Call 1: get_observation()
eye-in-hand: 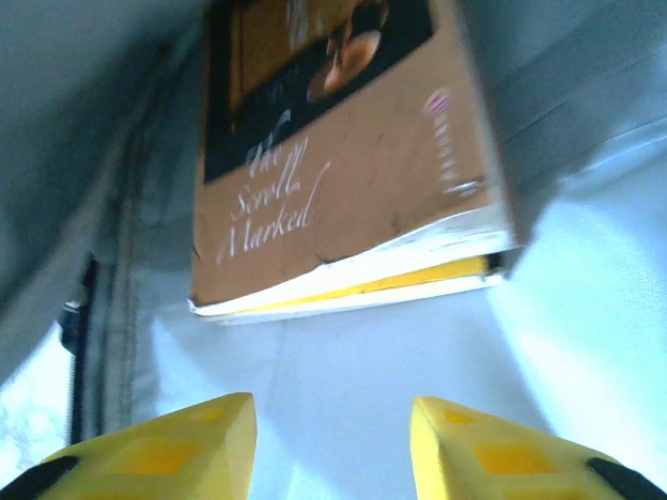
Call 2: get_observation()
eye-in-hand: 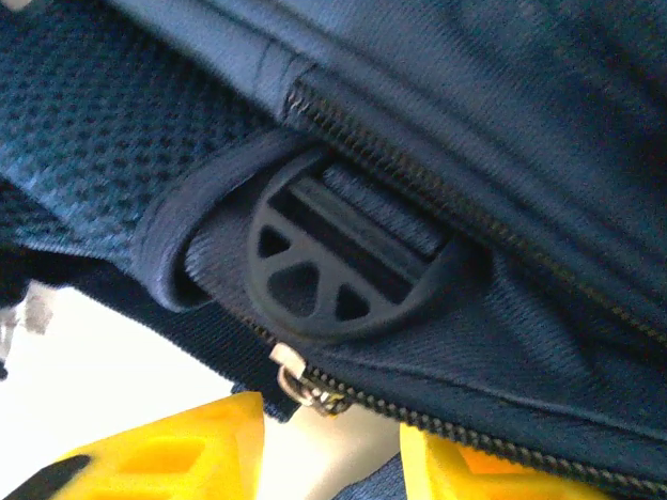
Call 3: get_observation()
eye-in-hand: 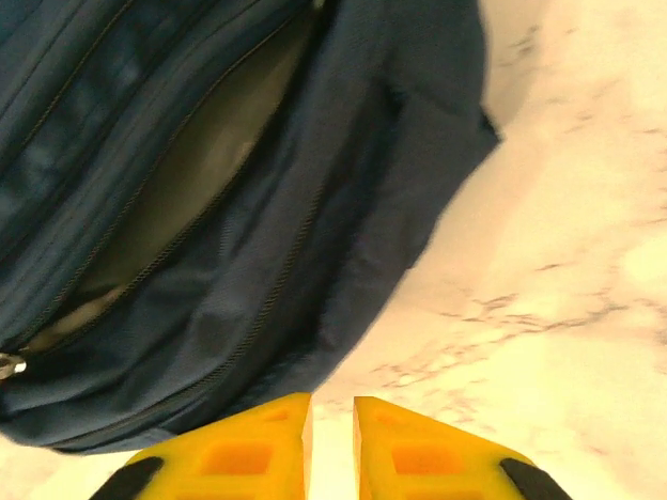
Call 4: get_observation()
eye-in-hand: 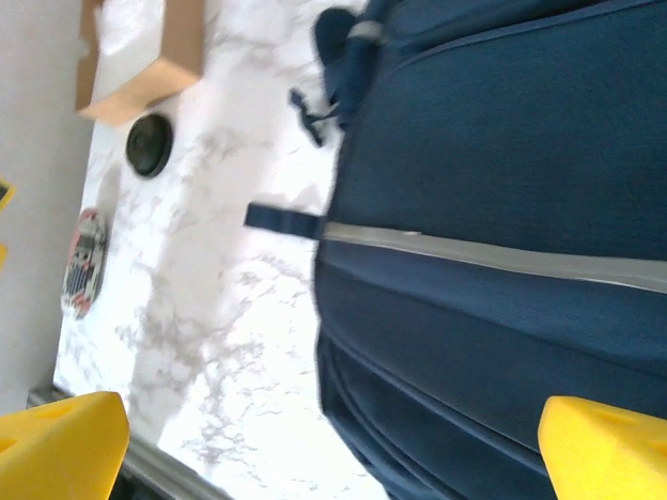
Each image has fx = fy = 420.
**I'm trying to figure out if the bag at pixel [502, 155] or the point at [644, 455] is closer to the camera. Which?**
the point at [644, 455]

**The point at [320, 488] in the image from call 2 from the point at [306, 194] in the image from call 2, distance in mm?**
89 mm

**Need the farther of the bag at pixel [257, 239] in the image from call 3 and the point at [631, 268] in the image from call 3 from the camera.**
the point at [631, 268] in the image from call 3

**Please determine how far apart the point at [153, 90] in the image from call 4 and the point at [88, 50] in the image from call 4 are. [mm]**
184 mm

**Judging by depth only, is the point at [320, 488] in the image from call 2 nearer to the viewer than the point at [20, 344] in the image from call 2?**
yes

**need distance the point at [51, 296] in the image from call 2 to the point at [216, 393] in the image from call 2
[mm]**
65 mm

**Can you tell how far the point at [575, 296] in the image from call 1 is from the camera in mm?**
157 mm

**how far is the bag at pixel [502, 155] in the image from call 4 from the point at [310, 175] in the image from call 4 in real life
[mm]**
242 mm

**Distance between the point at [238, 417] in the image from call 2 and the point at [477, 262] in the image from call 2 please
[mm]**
51 mm

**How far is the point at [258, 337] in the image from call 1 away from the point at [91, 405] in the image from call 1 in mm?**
93 mm

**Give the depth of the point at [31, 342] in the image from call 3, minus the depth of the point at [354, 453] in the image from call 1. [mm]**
-72 mm

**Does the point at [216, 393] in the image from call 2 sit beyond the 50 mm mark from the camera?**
yes

